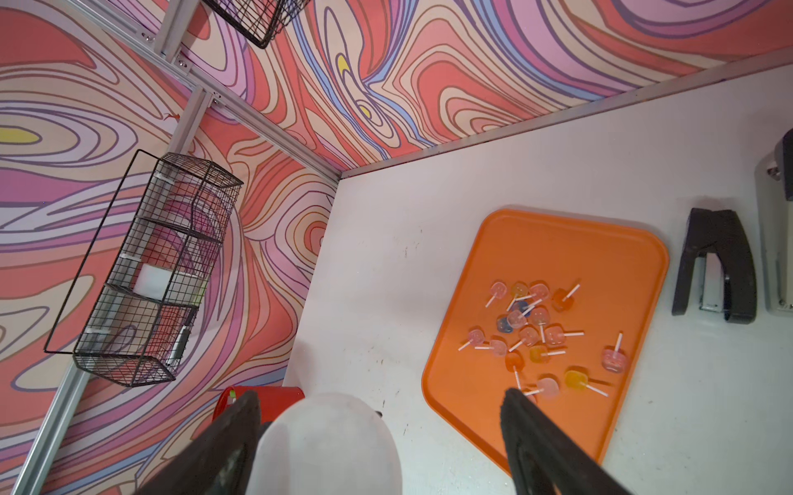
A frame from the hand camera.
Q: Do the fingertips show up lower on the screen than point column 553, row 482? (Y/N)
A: N.
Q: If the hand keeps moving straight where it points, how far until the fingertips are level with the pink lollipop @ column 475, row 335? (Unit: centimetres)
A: 25.3 centimetres.
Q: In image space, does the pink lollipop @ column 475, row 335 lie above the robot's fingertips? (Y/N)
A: Y.
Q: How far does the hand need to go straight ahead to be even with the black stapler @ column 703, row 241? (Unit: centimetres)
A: About 18.7 centimetres along the axis.
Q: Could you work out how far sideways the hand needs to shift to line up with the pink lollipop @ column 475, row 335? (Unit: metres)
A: About 0.134 metres to the right, I think.
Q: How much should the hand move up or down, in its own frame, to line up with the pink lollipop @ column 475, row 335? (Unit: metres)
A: The gripper's vertical error to the pink lollipop @ column 475, row 335, expressed in its own frame, is 0.207 metres down.
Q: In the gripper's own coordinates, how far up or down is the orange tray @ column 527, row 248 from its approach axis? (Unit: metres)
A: The TCP, moving up or down in the gripper's own frame to center on the orange tray @ column 527, row 248, needs to go 0.095 metres down.
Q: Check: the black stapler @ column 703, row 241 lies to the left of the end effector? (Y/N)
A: N
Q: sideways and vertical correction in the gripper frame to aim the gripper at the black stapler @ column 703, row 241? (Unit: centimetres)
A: Shift 31.4 centimetres to the right and 2.9 centimetres down.
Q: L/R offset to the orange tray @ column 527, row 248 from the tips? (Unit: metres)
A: 0.208 metres to the right, more or less.
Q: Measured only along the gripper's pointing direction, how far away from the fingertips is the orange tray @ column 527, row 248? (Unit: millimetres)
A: Estimated 301 millimetres.
